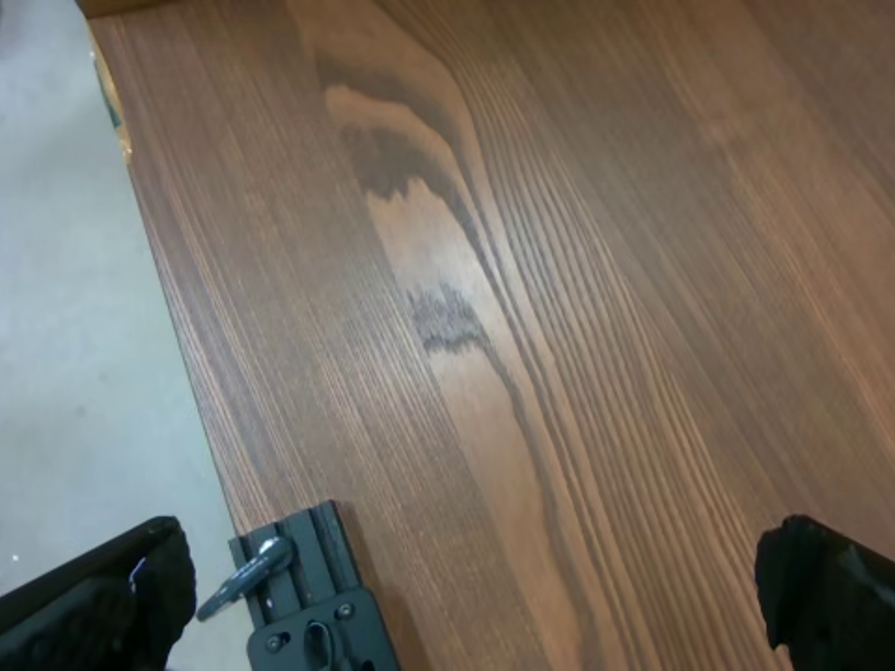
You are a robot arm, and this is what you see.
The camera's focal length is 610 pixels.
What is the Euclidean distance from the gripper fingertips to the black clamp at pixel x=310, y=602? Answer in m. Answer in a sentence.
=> From the end effector fingertips to the black clamp at pixel x=310, y=602 it is 0.280m.
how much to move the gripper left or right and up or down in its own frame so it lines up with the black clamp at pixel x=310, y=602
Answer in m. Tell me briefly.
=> The gripper should go 0.095m left and 0.206m down.
